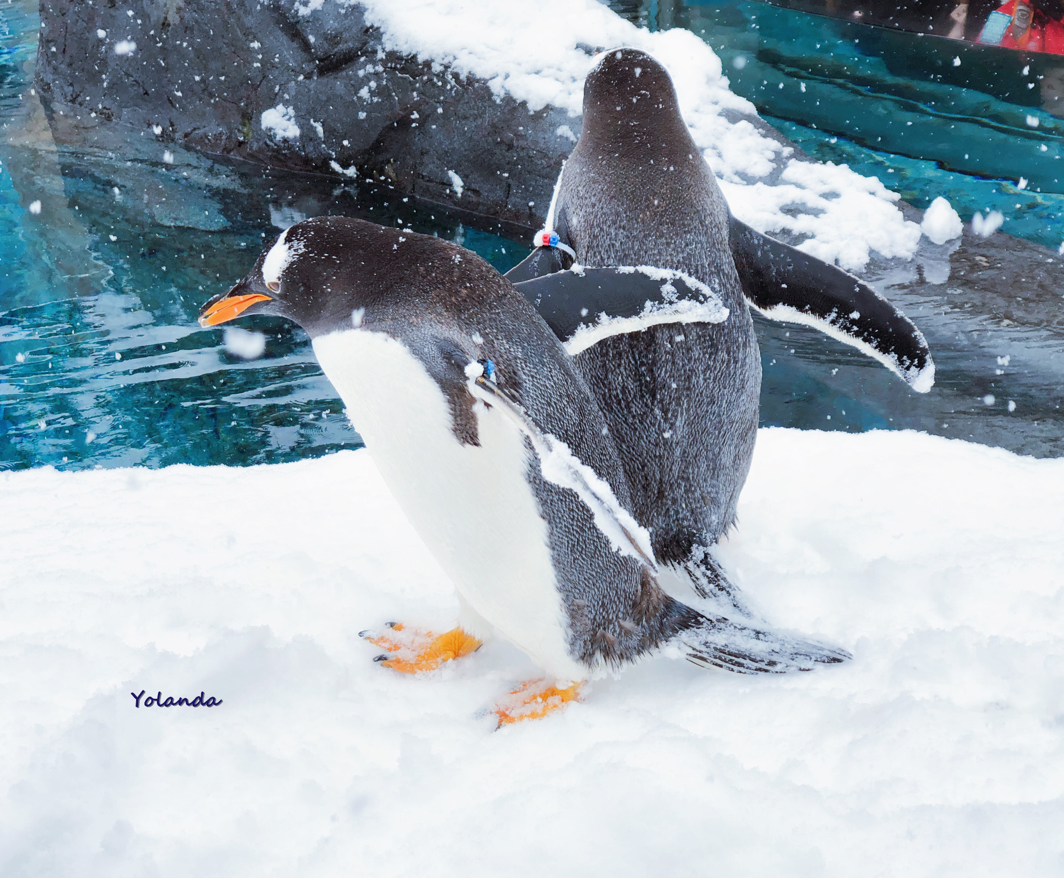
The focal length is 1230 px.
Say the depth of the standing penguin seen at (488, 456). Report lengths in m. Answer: 1.23 m.
